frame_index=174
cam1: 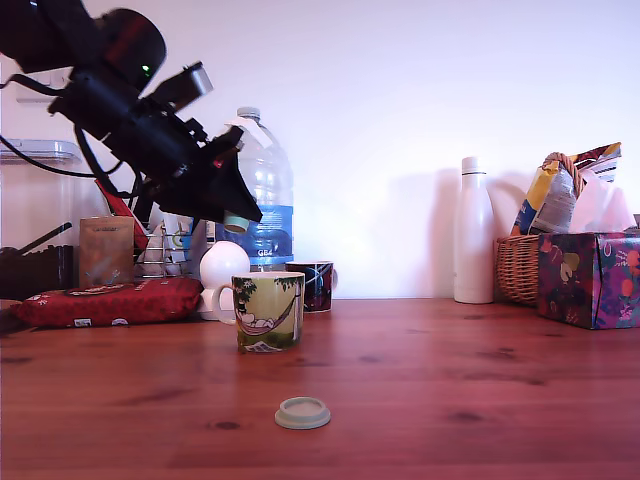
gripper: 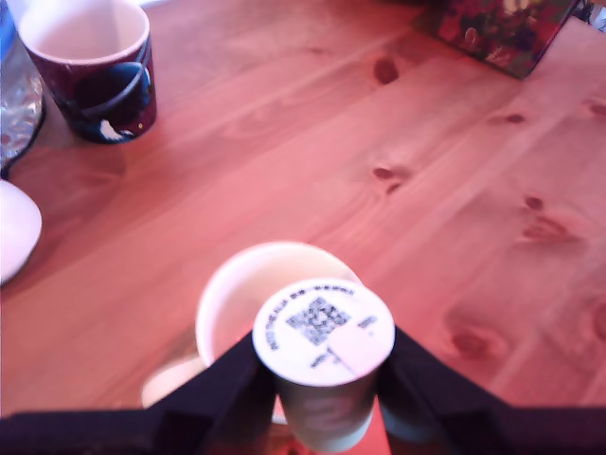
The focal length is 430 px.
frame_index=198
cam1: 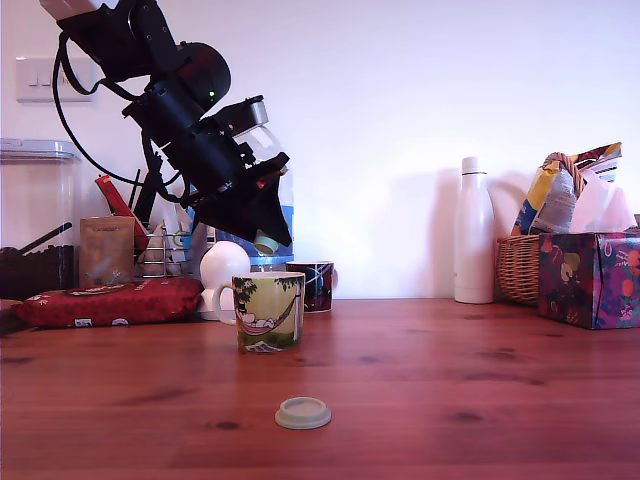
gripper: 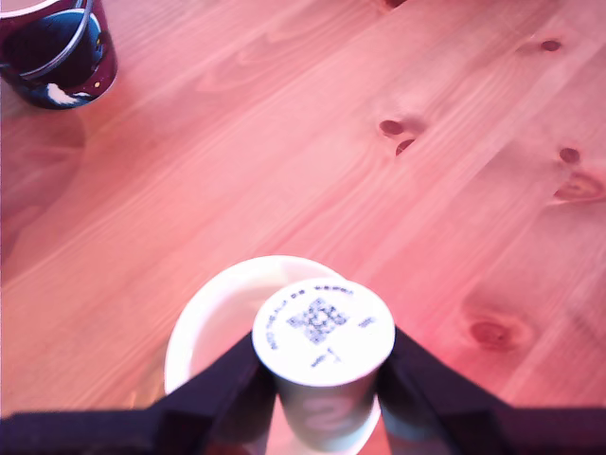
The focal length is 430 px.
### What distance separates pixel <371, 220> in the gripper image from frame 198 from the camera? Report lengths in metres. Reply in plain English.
Around 0.271 m.

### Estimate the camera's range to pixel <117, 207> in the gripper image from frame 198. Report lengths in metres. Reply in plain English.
0.257 m or so.

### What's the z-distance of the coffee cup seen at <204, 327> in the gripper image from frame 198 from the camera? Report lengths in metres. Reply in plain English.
I'd estimate 0.170 m.

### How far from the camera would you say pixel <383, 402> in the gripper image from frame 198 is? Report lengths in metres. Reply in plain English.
That's 0.107 m.

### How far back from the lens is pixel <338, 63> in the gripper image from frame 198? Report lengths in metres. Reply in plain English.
Approximately 0.318 m.

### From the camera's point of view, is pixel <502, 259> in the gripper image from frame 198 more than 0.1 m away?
yep

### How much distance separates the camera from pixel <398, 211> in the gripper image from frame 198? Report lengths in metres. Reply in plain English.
0.275 m, roughly.

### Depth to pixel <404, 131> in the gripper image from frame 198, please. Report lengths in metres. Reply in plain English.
It's roughly 0.300 m from the lens.

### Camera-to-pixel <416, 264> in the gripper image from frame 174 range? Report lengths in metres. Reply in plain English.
Its depth is about 0.310 m.

